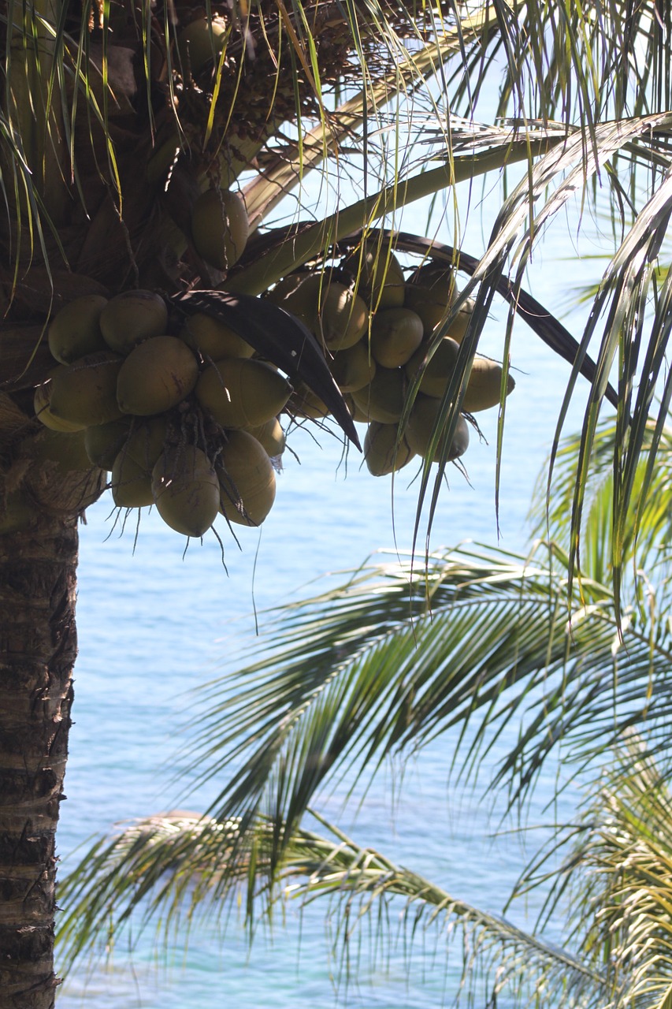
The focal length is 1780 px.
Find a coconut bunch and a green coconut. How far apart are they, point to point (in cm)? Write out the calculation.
Coconut bunch: at (165, 410), depth ≈ 385.9 cm
Green coconut: at (245, 479), depth ≈ 396.9 cm
Gap across the image ≈ 22.5 cm
Depth gap = 396.9 - 385.9 = 11.0 cm
Straight-line distance = √(gap across the image² + depth gap²) = √(22.5² + 11.0²) = 25.0 cm
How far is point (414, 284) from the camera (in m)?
4.203
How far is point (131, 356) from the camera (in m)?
3.772
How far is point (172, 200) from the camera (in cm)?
426.0
